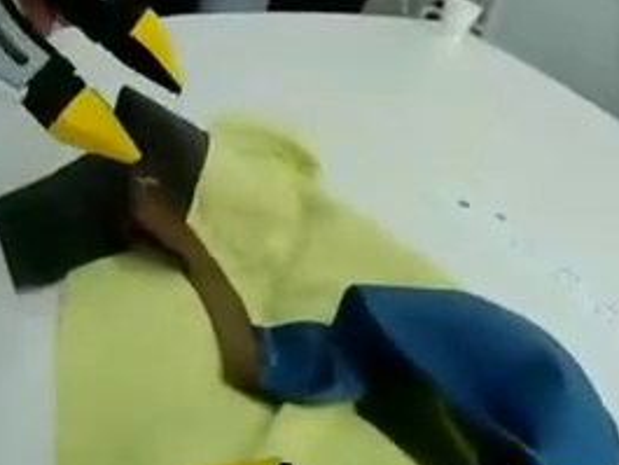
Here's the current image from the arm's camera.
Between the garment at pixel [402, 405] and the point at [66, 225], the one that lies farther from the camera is the point at [66, 225].
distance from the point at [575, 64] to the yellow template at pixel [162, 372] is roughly 1156 millimeters
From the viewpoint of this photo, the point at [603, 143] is 613 millimeters away.
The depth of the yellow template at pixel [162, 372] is 214 millimeters.
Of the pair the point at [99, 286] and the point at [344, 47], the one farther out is the point at [344, 47].
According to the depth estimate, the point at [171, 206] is 256 millimeters from the camera.
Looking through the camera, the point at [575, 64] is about 1009 millimeters away.
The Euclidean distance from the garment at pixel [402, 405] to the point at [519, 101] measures 572 millimeters.
